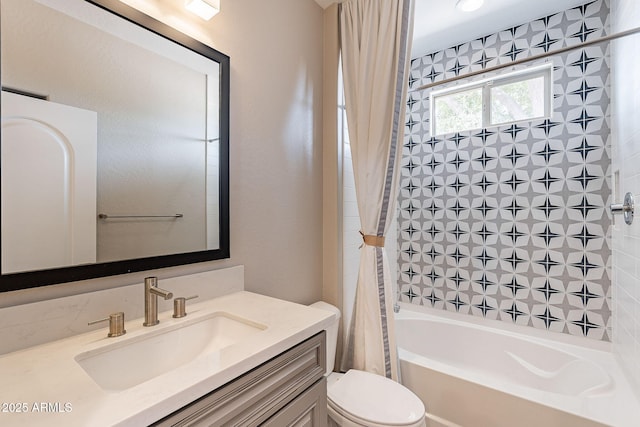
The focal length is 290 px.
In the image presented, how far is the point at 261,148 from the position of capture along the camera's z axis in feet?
4.90

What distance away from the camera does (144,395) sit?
571 millimetres

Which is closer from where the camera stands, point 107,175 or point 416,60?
point 107,175

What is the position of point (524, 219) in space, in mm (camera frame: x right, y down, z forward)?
(1507, 44, 2146)

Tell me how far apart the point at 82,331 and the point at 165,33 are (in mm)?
1069

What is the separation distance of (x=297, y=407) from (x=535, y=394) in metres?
1.24

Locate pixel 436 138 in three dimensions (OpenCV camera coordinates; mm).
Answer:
(1012, -652, 2531)

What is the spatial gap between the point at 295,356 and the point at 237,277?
0.58 meters

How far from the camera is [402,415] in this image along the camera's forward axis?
3.96ft

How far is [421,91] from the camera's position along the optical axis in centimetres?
263

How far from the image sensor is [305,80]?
179 cm

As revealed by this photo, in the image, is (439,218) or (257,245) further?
(439,218)

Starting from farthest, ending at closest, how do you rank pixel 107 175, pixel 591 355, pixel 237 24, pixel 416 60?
pixel 416 60, pixel 591 355, pixel 237 24, pixel 107 175

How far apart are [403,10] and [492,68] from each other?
0.62 meters

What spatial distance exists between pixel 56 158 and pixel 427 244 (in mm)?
2487

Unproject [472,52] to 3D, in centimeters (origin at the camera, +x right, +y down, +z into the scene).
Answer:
(122, -129, 234)

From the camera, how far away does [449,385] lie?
61.4 inches

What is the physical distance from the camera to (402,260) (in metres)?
2.73

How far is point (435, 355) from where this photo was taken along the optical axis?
7.64 ft

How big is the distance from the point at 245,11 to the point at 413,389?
220cm

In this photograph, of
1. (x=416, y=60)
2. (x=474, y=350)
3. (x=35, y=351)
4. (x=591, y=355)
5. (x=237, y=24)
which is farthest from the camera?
(x=416, y=60)

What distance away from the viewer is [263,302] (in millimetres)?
1175

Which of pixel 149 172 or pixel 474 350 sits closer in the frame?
pixel 149 172
